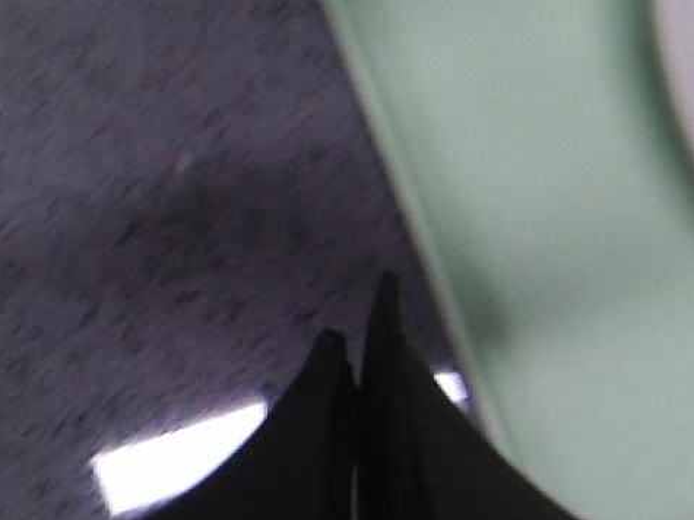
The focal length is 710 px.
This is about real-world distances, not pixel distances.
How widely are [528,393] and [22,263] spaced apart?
0.144 metres

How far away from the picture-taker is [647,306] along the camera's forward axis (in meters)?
0.202

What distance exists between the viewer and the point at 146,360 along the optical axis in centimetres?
20.3

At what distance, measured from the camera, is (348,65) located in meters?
0.201

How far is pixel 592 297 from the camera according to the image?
7.94 inches

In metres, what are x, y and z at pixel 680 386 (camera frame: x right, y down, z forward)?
(0.094, 0.036, 0.203)

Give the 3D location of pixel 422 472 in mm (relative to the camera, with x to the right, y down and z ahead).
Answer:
(8, 23, 78)

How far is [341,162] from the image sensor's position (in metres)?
0.202

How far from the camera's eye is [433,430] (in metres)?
0.087

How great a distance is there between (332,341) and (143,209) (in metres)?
0.103

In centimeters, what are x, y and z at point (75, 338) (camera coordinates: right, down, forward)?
(-7.4, 2.1, 20.2)

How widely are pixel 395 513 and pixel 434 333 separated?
12.6cm

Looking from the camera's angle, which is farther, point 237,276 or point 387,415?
point 237,276

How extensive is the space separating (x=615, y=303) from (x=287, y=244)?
9.4 cm

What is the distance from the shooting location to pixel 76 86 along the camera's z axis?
7.87 inches

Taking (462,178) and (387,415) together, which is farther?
(462,178)

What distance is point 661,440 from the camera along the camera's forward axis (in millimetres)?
203

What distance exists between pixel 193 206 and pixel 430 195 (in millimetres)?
66

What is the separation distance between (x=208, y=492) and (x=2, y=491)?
0.158 metres

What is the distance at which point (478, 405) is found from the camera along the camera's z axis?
0.665 ft

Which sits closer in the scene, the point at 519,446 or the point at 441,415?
the point at 441,415
